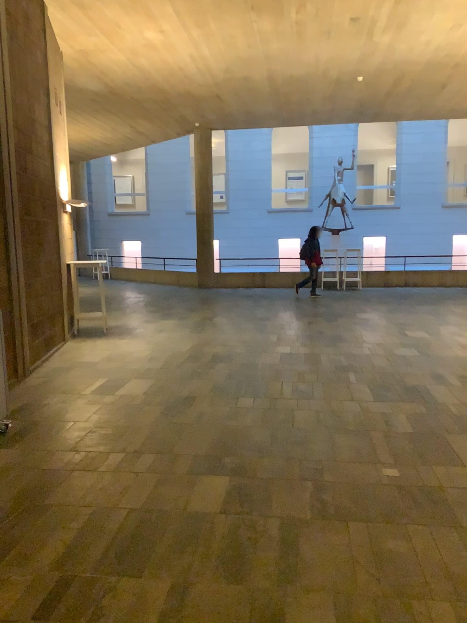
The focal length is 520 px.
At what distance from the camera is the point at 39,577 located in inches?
93.3

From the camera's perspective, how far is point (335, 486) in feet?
10.4

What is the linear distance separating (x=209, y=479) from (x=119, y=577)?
1.02 metres

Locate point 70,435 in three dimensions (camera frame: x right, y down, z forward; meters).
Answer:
(-1.26, 1.02, 4.02)

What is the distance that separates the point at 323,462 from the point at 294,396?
142 cm

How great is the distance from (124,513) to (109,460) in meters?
0.74

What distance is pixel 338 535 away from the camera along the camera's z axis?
2650mm

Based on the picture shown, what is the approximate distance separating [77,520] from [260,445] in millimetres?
1462

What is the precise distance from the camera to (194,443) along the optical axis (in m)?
3.88

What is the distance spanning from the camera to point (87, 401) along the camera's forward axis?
190 inches

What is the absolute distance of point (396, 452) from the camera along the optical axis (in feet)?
12.0

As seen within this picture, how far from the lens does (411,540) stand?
103 inches

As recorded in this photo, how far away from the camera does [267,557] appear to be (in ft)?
8.14

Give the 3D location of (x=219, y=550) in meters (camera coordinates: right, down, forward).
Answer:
(-0.07, 1.21, 2.54)

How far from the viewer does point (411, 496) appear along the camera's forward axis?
3.05 m

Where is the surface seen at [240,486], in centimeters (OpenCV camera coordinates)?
(5, 113, 320)
